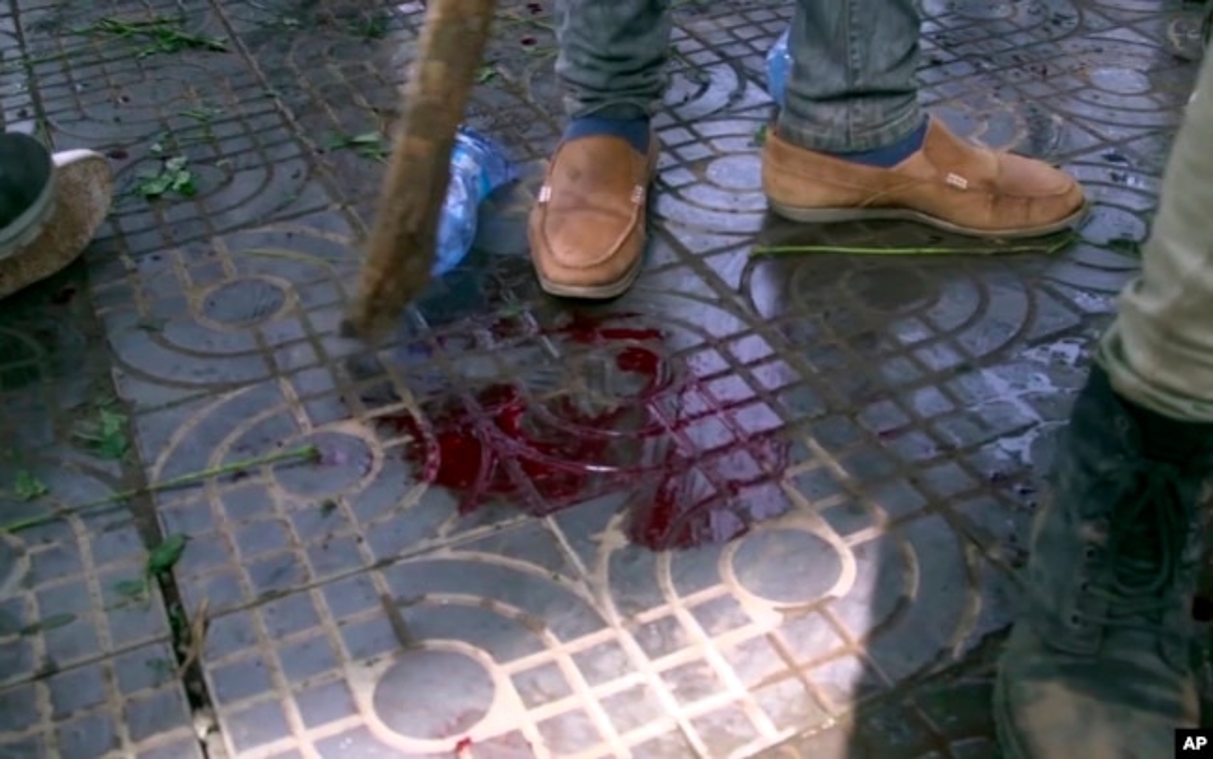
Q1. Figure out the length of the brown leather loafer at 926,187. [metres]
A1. 0.280 m

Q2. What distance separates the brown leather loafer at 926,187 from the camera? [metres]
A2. 1.909 m

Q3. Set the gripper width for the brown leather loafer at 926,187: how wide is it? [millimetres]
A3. 89 mm

